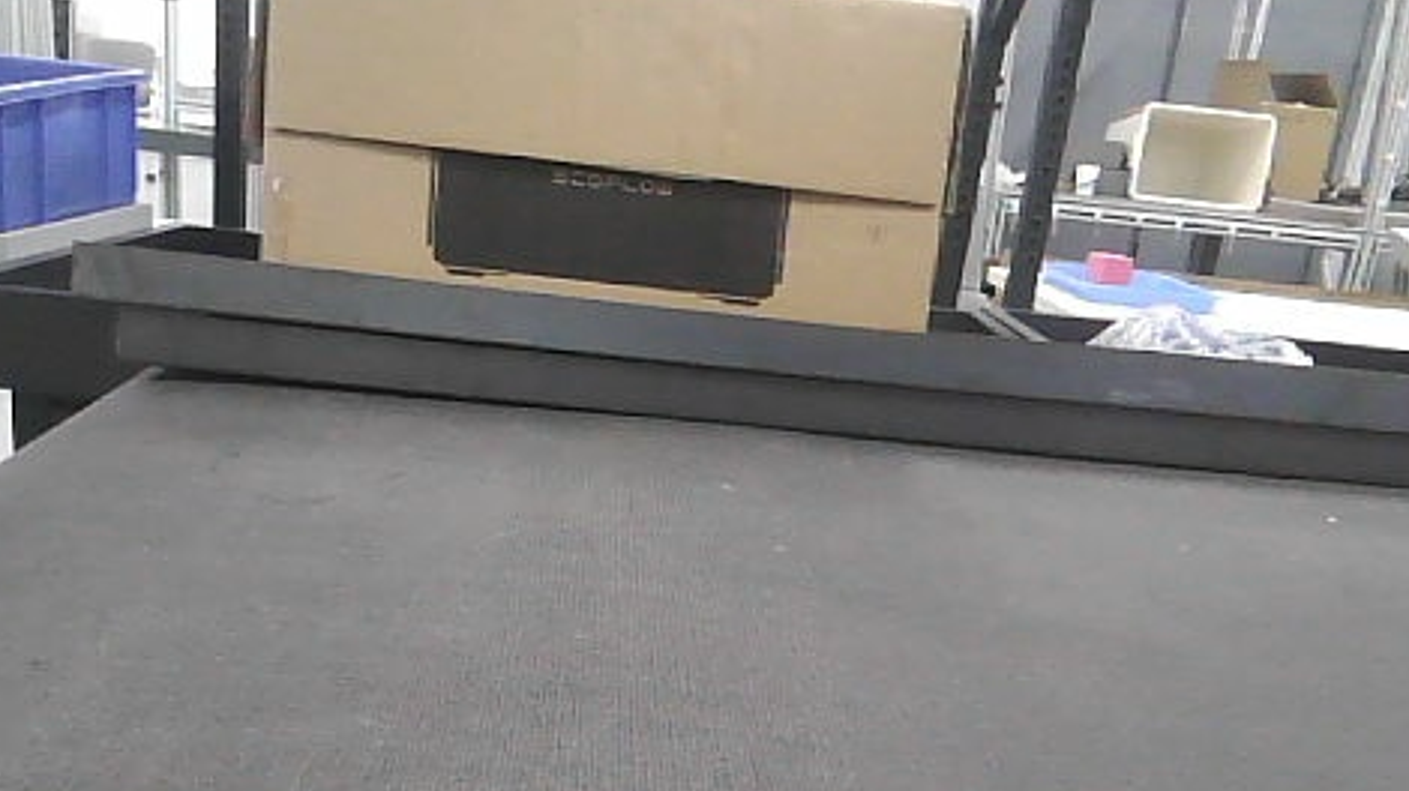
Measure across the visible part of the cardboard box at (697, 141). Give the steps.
True size ~ 45.1 cm
Edge pixels: (269, 91), (945, 170)
Size in the image = sqrt((945 - 269)**2 + (170 - 91)**2) = 681 px
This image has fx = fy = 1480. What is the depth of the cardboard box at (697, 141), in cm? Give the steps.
Distance from the camera = focal length * true size / size in the image = 1480 * 45.1 / 681 = 98.0 cm
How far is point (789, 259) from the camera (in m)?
1.01
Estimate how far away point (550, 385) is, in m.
1.01
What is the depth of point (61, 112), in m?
1.62
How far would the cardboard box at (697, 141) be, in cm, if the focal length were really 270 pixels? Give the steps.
Distance from the camera = focal length * true size / size in the image = 270 * 45.1 / 681 = 17.9 cm
